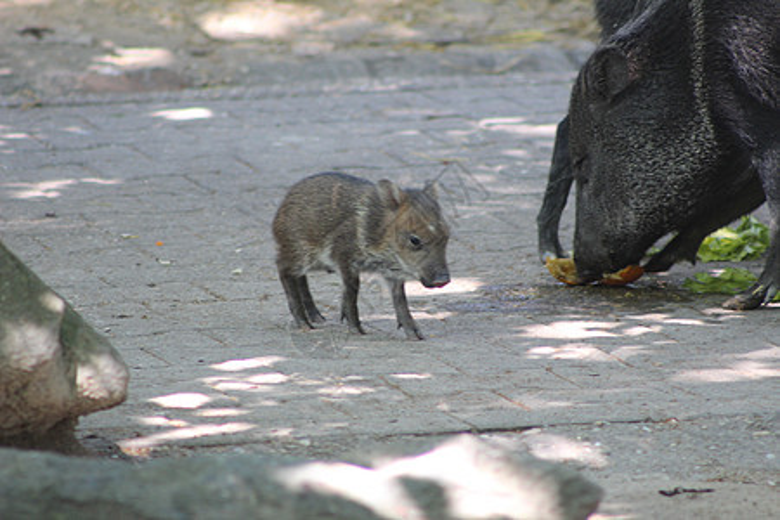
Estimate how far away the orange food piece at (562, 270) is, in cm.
1259.0
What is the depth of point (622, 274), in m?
12.672
